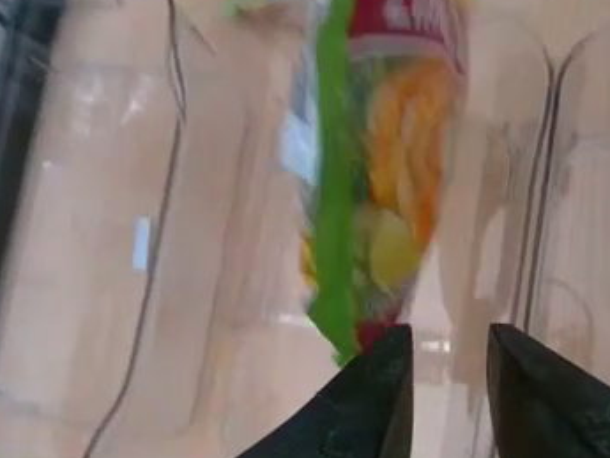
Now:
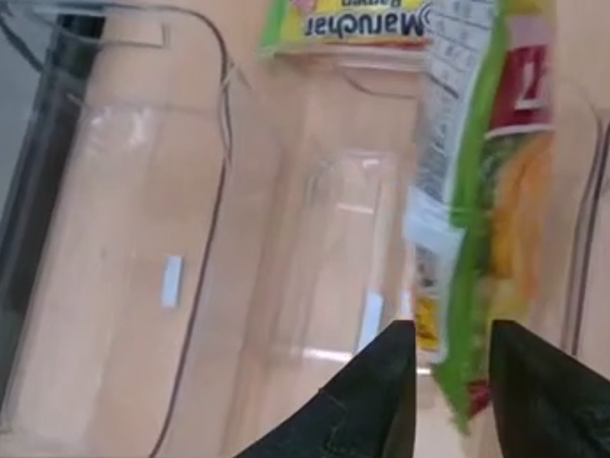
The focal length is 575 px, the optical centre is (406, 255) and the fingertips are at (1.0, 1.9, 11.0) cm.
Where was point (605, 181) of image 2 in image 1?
[564, 132]
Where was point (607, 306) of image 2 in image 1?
[572, 263]
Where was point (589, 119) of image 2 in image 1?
[542, 64]
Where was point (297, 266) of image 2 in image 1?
[265, 227]
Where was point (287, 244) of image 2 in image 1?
[253, 205]
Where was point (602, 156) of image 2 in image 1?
[554, 104]
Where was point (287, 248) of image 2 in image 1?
[253, 209]
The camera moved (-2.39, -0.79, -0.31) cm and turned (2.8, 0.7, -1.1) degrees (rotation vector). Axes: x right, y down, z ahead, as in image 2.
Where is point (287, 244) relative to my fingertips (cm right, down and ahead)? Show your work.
Match in image 1: (253, 205)
Lens distortion: small
Corrected for the turn = (253, 205) rotated by (-2.8, -0.7, 1.1) degrees = (247, 230)
Shift in x = 247 - 287 = -40 px
Pixels from centre = 247 - 406 = -159 px
Depth = (focal length * move right - pixels from centre * move ahead) / shift = (575 * (-2.39) - (-159) * (-0.31)) / (-40) = (-1374.25 - 49.29) / (-40) = -1423.54 / (-40) = 35.6 cm
Right of the camera = (x - centre x) * depth / focal length = (287 - 406) * 35.6 / 575 = -7.4 cm
Down from the camera = (y - centre y) * depth / focal length = (244 - 255) * 35.6 / 575 = -0.7 cm
From the fingertips = (right, down, depth) - fingertips = (-7.4, -0.7, 35.6) - (1.0, 1.9, 11.0) = (-8.4, -2.6, 24.6) cm
Would the fingertips close on that exact spot? no
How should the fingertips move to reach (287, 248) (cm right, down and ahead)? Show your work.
Match in image 1: (253, 209)
Lens distortion: small
Corrected for the turn = (253, 209) rotated by (-2.8, -0.7, 1.1) degrees = (247, 234)
Shift in x = 247 - 287 = -40 px
Pixels from centre = 247 - 406 = -159 px
Depth = (focal length * move right - pixels from centre * move ahead) / shift = (575 * (-2.39) - (-159) * (-0.31)) / (-40) = (-1374.25 - 49.29) / (-40) = -1423.54 / (-40) = 35.6 cm
Right of the camera = (x - centre x) * depth / focal length = (287 - 406) * 35.6 / 575 = -7.4 cm
Down from the camera = (y - centre y) * depth / focal length = (248 - 255) * 35.6 / 575 = -0.4 cm
From the fingertips = (right, down, depth) - fingertips = (-7.4, -0.4, 35.6) - (1.0, 1.9, 11.0) = (-8.4, -2.3, 24.6) cm
Would the fingertips close on that exact spot? no
